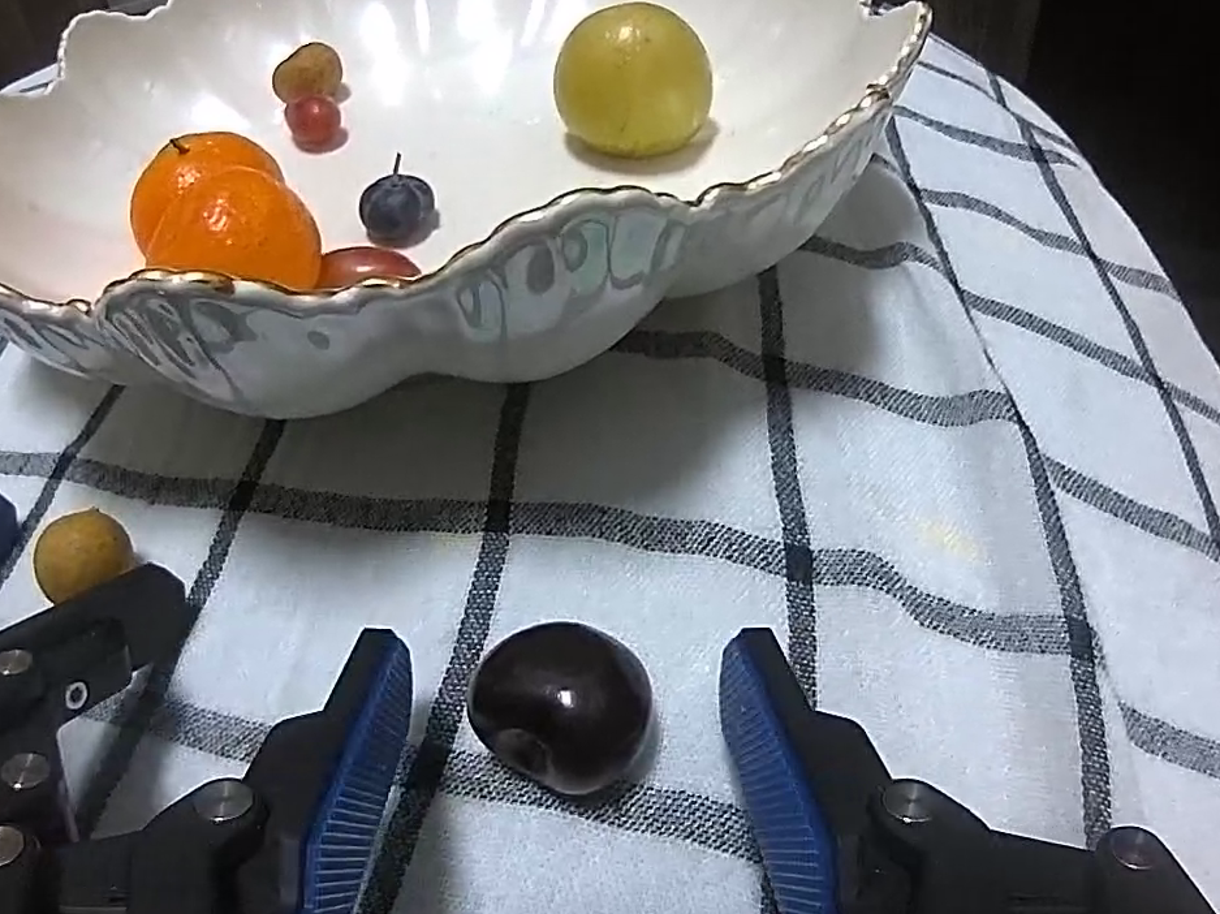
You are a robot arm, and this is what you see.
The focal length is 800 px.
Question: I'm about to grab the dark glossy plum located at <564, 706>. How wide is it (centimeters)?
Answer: I'd say 2.8 centimeters.

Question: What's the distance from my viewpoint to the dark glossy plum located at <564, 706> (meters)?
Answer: I'd estimate 0.113 meters.

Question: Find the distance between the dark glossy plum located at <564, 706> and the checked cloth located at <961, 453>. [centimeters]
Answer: It's about 10.1 centimeters.

